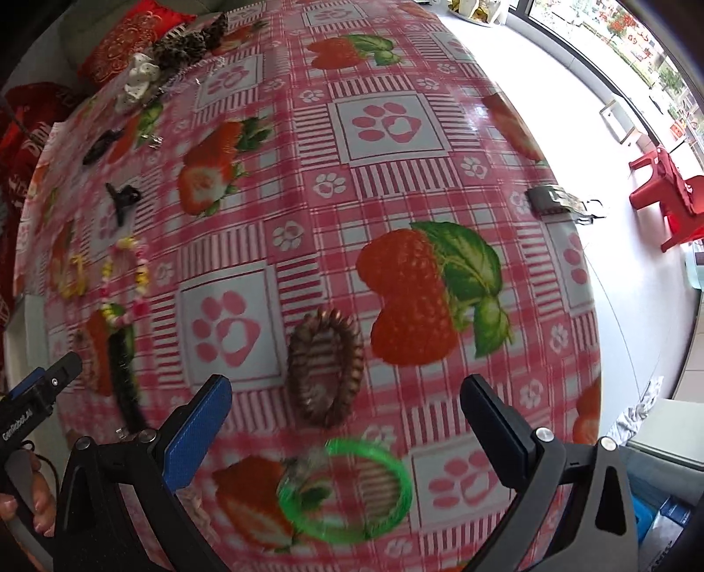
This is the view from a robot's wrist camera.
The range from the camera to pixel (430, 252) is 14.6 centimeters.
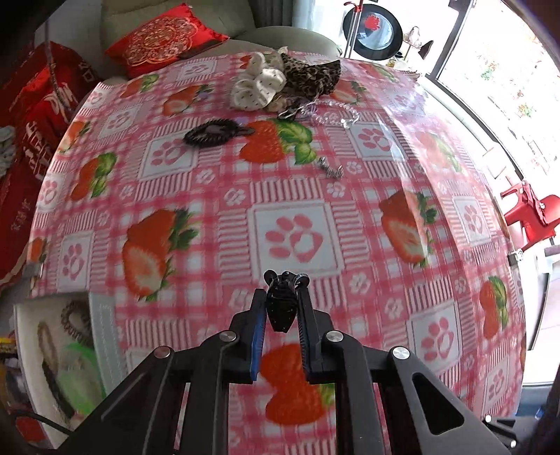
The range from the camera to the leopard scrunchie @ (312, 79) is 23.8 centimeters.
